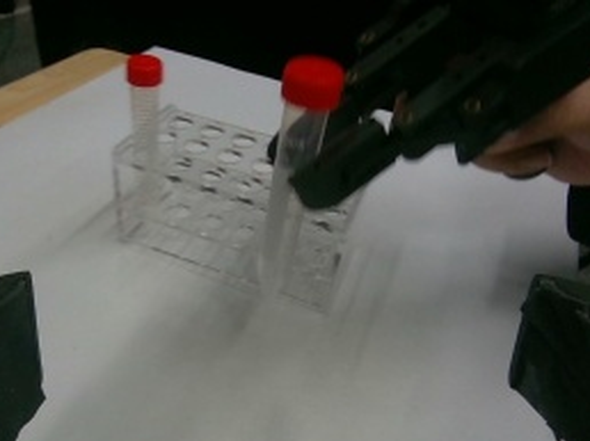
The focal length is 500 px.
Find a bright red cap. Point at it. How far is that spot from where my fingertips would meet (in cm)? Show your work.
Where the fingertips would meet: pixel (274, 303), depth ≈ 11.2 cm
Bright red cap: pixel (312, 74), depth ≈ 16.6 cm
Forward = object depth − fingertip depth = 16.6 − 11.2 = 5.4 cm
Right of the fingertips ≈ 1.8 cm
Down from the fingertips ≈ -7.4 cm
Distance = √(forward² + right² + down²) = √(5.4² + 1.8² + (-7.4)²) = 9.3 cm
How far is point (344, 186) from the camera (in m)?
0.19
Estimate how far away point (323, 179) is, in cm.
18.6
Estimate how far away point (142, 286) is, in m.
0.33
